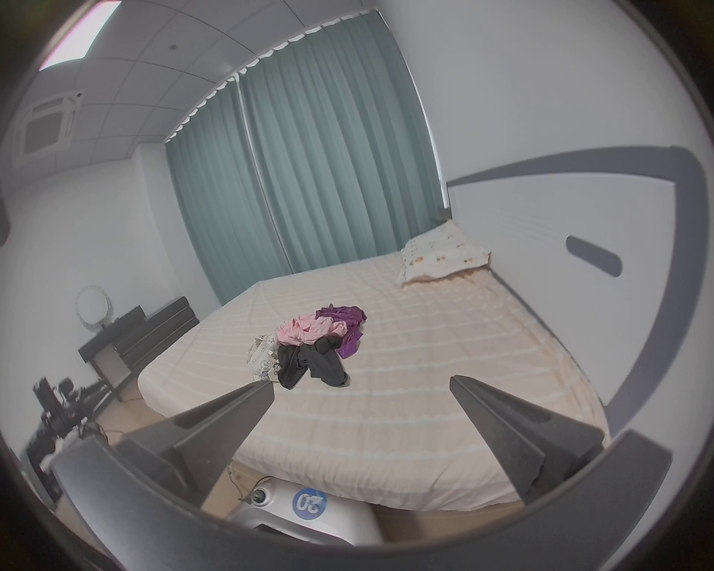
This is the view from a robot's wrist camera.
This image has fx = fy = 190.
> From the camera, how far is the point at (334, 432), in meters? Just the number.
0.362
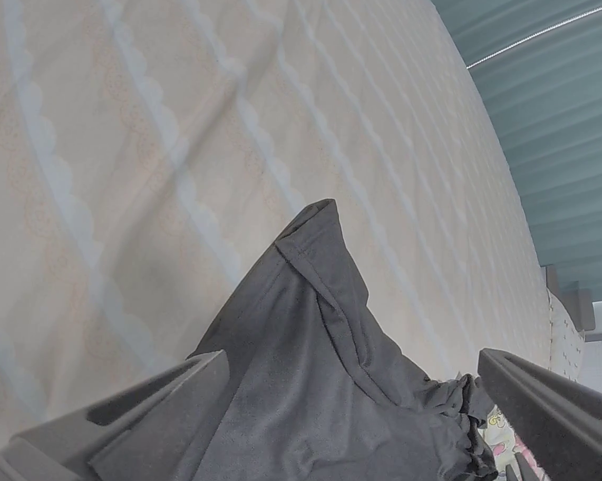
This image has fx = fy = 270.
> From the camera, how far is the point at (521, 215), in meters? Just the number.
0.911
